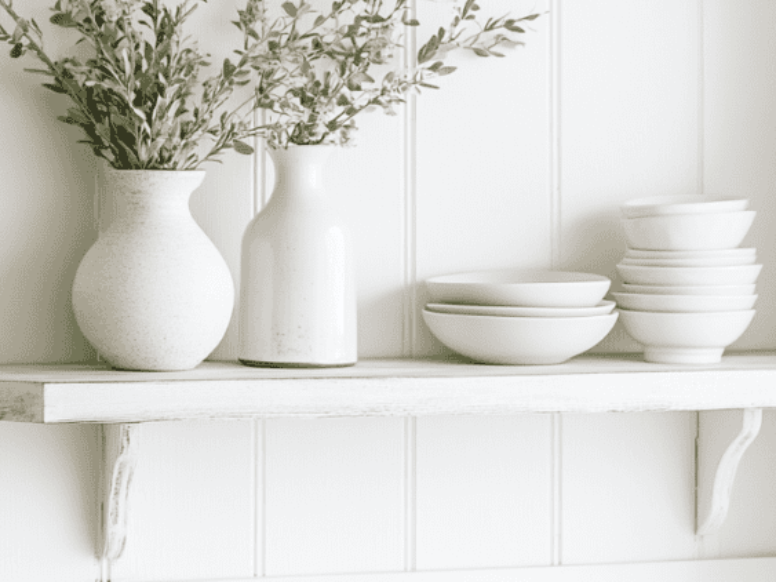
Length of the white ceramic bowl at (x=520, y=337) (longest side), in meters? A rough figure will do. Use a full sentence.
The physical length of the white ceramic bowl at (x=520, y=337) comes to roughly 0.16 m.
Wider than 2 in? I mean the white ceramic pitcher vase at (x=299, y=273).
yes
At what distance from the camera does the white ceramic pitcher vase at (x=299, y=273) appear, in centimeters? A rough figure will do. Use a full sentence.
The white ceramic pitcher vase at (x=299, y=273) is at a depth of 172 cm.
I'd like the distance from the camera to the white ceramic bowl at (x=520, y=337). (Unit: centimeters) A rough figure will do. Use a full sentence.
Seen from the camera, the white ceramic bowl at (x=520, y=337) lies at a depth of 174 cm.
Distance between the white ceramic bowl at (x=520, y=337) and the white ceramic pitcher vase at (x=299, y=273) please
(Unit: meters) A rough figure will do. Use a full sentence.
The segment joining the white ceramic bowl at (x=520, y=337) and the white ceramic pitcher vase at (x=299, y=273) has a length of 0.21 m.
